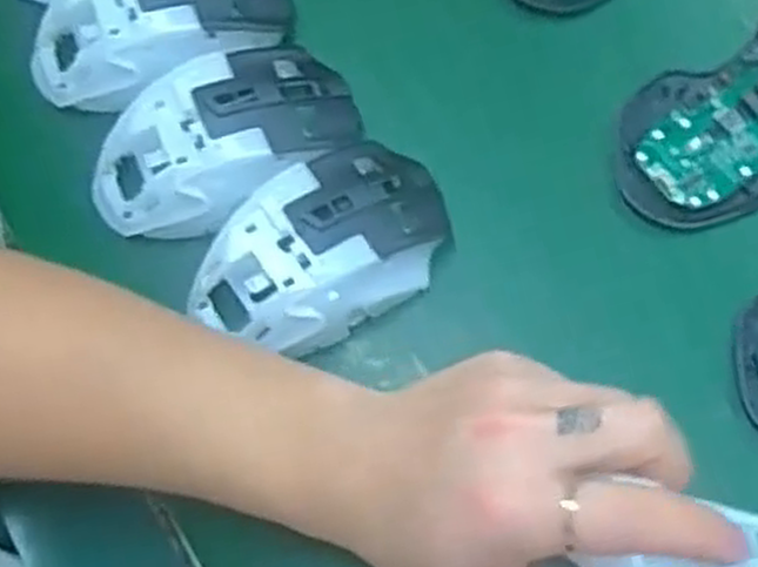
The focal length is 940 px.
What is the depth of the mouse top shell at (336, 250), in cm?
39.7
